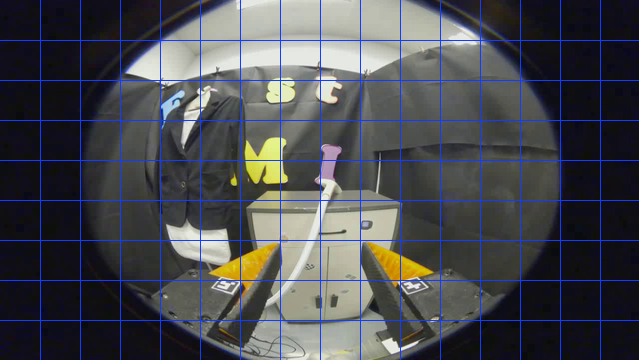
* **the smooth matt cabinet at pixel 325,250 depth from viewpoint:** 0.53 metres
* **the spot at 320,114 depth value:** 0.96 metres
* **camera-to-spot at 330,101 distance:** 0.94 metres
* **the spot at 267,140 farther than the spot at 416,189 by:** 0.16 metres
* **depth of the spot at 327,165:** 1.03 metres
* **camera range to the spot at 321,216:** 0.45 metres
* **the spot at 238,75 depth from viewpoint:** 0.80 metres
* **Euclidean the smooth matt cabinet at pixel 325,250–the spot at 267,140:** 0.77 metres
